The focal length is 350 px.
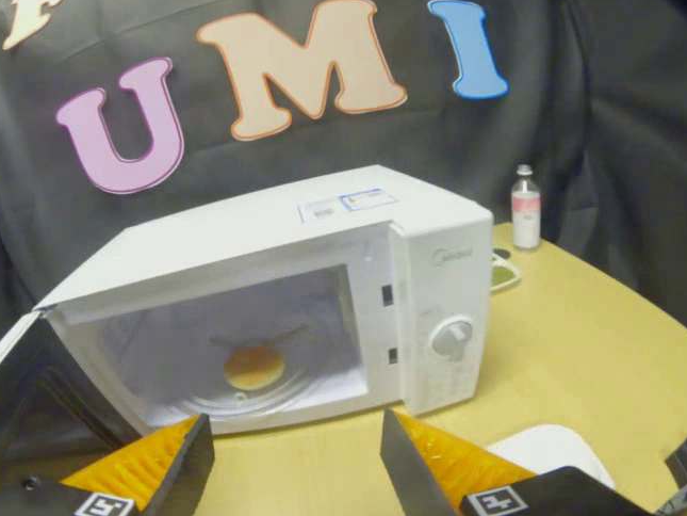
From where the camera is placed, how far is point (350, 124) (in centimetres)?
64.2

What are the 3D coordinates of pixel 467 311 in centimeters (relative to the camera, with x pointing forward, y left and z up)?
(29.3, -11.4, -5.4)

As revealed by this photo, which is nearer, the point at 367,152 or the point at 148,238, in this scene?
the point at 148,238

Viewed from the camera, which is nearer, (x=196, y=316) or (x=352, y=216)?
(x=352, y=216)

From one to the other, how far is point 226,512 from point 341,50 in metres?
0.853

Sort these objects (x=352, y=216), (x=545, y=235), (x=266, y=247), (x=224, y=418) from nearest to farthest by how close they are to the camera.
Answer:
(x=266, y=247) < (x=352, y=216) < (x=224, y=418) < (x=545, y=235)

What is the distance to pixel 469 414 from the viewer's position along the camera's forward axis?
1.138 ft

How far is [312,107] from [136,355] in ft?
1.918

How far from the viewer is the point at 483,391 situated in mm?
374

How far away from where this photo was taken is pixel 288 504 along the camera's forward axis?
0.852 ft

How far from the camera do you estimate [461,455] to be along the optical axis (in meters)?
0.098

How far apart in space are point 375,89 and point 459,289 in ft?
1.770

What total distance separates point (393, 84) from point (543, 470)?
2.493ft

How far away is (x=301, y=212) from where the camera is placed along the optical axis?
0.333 m

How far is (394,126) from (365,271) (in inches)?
19.92

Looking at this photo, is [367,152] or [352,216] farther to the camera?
[367,152]

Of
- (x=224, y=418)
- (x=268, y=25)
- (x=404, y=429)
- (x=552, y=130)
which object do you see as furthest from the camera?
(x=552, y=130)

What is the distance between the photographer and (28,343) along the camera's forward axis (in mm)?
177

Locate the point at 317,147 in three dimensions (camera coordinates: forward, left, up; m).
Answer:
(0.652, 0.045, 0.253)

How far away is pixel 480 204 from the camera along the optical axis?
0.780m

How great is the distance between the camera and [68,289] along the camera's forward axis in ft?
0.810

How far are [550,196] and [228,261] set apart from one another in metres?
0.889

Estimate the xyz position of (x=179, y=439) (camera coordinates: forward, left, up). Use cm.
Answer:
(10.3, 6.2, -8.1)
